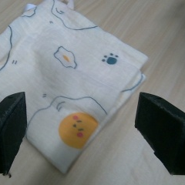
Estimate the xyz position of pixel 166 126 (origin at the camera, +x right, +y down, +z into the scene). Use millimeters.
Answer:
(33, 16, 81)

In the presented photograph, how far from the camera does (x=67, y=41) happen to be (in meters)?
0.193

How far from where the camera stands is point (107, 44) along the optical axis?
19.7 centimetres

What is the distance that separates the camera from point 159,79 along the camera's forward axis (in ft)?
0.682

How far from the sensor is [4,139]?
63 mm

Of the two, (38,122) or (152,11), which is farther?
(152,11)

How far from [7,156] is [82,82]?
0.359ft

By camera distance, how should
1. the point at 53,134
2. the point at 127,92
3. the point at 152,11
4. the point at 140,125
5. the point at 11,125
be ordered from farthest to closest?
the point at 152,11, the point at 127,92, the point at 53,134, the point at 140,125, the point at 11,125

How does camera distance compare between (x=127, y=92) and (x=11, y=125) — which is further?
(x=127, y=92)

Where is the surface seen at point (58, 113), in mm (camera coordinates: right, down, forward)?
(-32, 19, 153)

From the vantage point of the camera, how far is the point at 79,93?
0.528 feet

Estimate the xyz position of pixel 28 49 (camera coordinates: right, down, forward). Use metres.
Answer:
(-0.071, -0.047, 0.175)

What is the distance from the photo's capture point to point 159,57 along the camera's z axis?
225mm

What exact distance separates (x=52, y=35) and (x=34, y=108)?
92 mm

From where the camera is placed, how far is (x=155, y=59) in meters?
0.222

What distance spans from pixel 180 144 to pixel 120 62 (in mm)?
127

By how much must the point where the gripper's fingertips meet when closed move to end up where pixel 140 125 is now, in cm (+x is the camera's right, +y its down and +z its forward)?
(3.4, 1.2, -1.2)

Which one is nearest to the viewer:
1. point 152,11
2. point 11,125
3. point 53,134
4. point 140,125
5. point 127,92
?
point 11,125

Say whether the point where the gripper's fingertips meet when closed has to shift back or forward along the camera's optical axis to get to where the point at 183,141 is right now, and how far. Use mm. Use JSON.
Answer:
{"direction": "back", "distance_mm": 39}

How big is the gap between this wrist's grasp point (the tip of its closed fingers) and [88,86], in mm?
53

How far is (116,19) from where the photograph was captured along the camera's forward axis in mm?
246

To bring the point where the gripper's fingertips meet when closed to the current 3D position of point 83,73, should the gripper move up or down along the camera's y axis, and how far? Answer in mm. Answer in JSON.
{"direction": "up", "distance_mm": 26}

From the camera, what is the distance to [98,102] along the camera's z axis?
160mm

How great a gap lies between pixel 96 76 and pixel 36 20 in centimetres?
10.4

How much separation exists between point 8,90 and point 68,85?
0.193ft

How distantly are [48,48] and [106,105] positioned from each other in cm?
8.8

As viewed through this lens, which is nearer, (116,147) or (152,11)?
(116,147)
